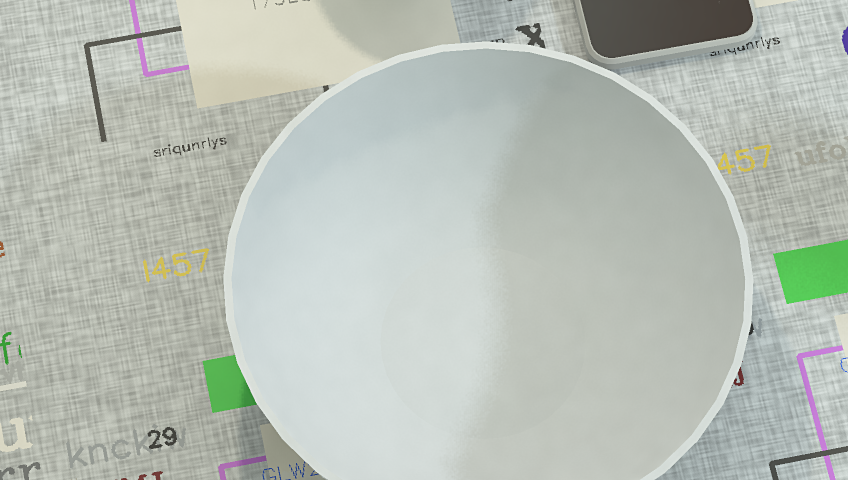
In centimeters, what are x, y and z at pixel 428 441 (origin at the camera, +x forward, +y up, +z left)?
(115.6, -7.7, -0.2)

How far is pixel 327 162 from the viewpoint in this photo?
1.163 m

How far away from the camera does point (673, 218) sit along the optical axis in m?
1.161

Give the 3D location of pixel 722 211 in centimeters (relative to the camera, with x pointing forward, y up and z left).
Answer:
(113.4, 1.1, -11.1)

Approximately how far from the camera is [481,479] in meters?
1.145

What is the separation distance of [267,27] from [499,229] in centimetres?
13.0

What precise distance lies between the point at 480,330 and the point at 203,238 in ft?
0.379

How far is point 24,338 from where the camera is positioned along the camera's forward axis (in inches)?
46.32

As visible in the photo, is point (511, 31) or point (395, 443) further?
point (511, 31)

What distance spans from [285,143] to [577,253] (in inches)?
5.06

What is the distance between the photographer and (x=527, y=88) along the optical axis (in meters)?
1.167

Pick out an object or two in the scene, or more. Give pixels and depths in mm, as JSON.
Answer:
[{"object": "bowl", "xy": [488, 274], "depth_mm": 1185}]

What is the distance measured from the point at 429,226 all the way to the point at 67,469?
16.9cm

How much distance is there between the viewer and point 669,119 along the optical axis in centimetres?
114.1

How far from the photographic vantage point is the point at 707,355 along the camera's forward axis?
113.4cm

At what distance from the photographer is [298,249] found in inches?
45.76
